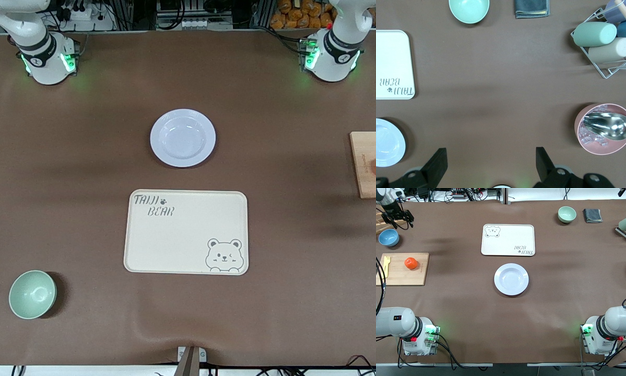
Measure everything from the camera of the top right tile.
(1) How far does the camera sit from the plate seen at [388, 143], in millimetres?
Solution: ~646 millimetres.
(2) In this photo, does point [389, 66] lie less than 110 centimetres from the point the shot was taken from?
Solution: Yep.
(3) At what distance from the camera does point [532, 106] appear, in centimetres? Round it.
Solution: ~62 centimetres.
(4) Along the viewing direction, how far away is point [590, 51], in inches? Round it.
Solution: ~20 inches.
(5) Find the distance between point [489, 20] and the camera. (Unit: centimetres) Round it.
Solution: ~56 centimetres.
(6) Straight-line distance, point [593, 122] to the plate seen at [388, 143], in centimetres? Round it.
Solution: ~85 centimetres.
